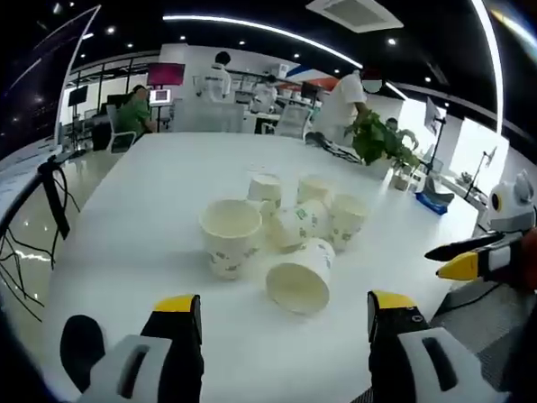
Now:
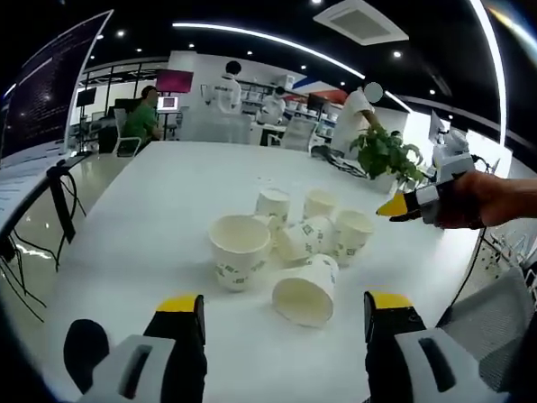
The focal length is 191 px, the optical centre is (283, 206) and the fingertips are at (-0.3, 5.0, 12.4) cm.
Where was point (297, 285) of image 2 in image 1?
[292, 270]
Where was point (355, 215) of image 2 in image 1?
[350, 198]
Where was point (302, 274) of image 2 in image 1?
[296, 259]
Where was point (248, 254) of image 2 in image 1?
[239, 239]
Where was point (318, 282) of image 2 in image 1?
[313, 267]
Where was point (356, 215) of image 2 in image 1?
[351, 198]
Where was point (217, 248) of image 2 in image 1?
[208, 234]
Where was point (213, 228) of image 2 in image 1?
[204, 214]
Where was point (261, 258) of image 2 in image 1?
[254, 245]
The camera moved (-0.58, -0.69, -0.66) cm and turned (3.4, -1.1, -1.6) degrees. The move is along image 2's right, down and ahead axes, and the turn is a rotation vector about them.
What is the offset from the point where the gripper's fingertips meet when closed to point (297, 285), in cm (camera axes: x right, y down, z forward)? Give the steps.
Match in image 1: (292, 270)
Lens distortion: small
Corrected for the turn = (292, 270) rotated by (-3.4, 1.1, 1.6) degrees = (294, 283)
Shift in x = 294 − 297 = -3 px, too small to triangulate
Depth ≈ 20.1 cm
Right of the camera ≈ 1.6 cm
Down from the camera ≈ 8.8 cm
Offset = (right, down, depth) − fingertips = (1.6, 8.8, 20.1) − (-0.3, 5.0, 12.4) = (1.9, 3.8, 7.7) cm
Is that point where the fingertips would close? no
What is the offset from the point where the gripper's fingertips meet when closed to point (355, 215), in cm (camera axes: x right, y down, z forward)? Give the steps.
Match in image 1: (350, 198)
Lens distortion: small
Corrected for the turn = (350, 198) rotated by (-3.4, 1.1, 1.6) degrees = (354, 211)
Shift in y = 211 − 215 = -4 px, too small to triangulate
Depth ≈ 33.5 cm
Right of the camera ≈ 13.3 cm
Down from the camera ≈ 1.6 cm
Offset = (right, down, depth) − fingertips = (13.3, 1.6, 33.5) − (-0.3, 5.0, 12.4) = (13.6, -3.4, 21.1) cm
Is that point where the fingertips would close? no
